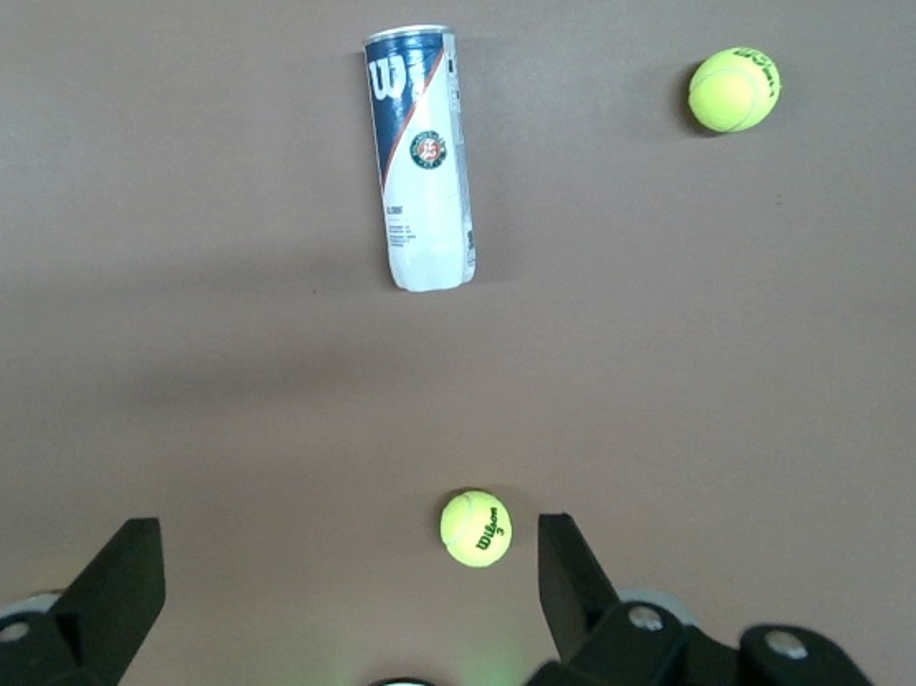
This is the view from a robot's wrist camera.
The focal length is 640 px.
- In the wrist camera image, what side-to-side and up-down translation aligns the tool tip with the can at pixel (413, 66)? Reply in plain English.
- 1.2 in right and 7.7 in up to line up with the can at pixel (413, 66).
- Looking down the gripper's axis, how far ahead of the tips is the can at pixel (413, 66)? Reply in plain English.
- I'd say 13.9 in.
